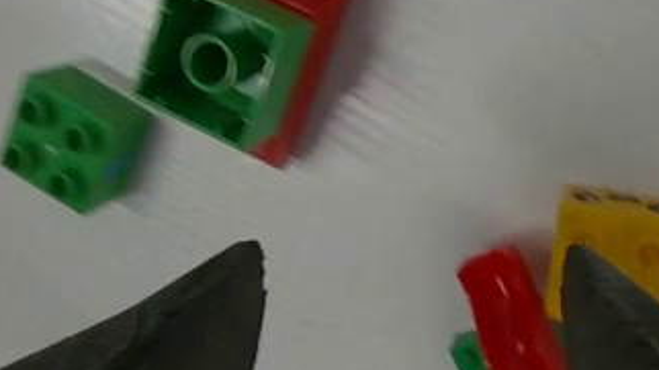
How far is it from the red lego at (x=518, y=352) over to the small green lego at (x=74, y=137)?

roughly 139 millimetres

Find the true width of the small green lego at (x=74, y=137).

Around 38 millimetres across.

